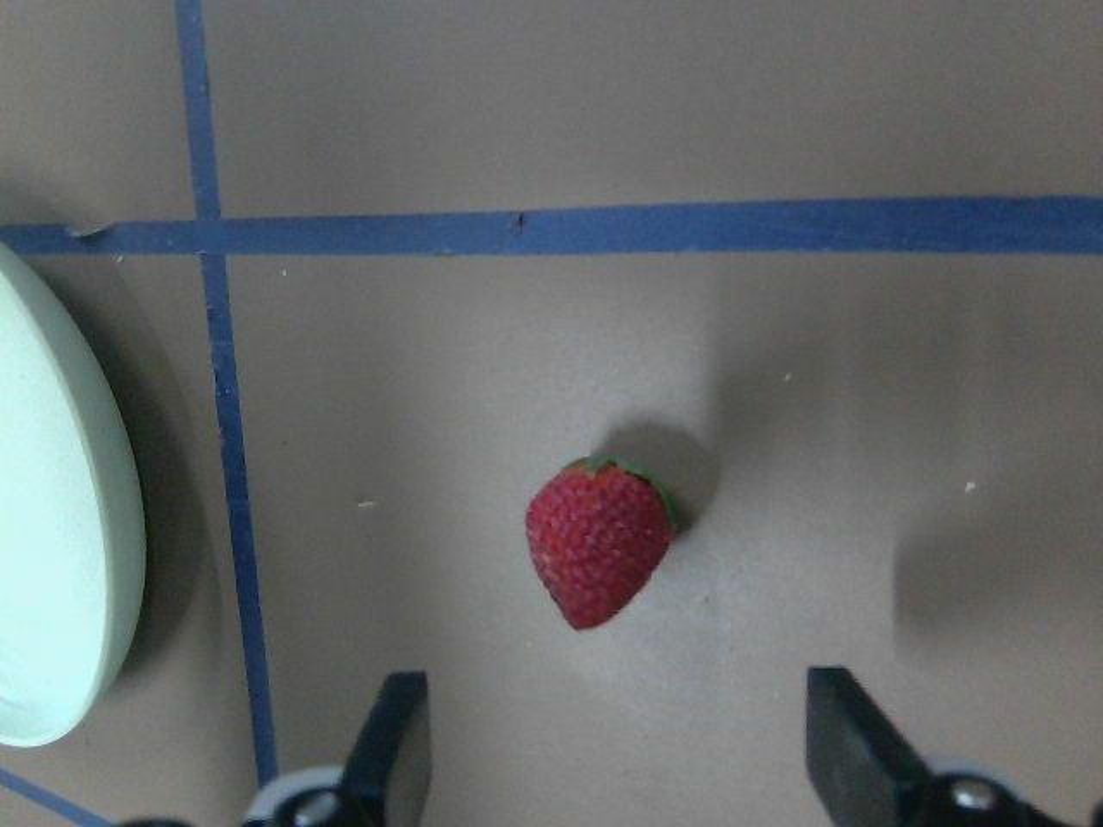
Operator: Does the strawberry at x=598, y=524 stretch wider than 8 cm? Answer yes or no.
Robot: no
Operator: For this image, determine the depth of the strawberry at x=598, y=524. Answer in centimeters. Use a full sentence.
Robot: Along the camera's viewing axis, the strawberry at x=598, y=524 is 16.7 cm out.
